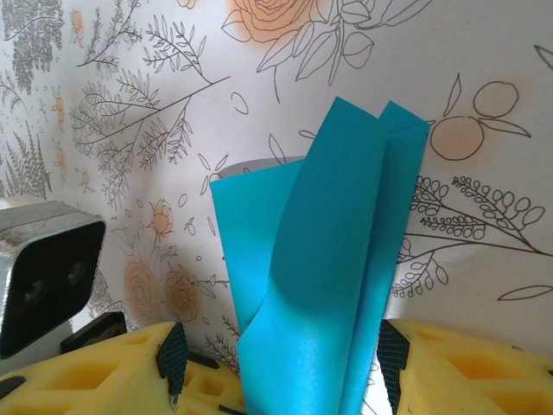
Q: Could you figure out which of point <149, 283> and point <512, 186> is farther away?
A: point <149, 283>
Q: how far is point <369, 220> from point <320, 17> in real life
A: 6.1 centimeters
Q: Let me know the depth of point <469, 73>.
A: 7.7 centimeters
Q: Does the gap between the lens and point <320, 17> exceed 4.5 centimeters? (yes/no)
A: yes
Q: Can you measure point <512, 186> to point <468, 275>?
A: 2.4 centimeters
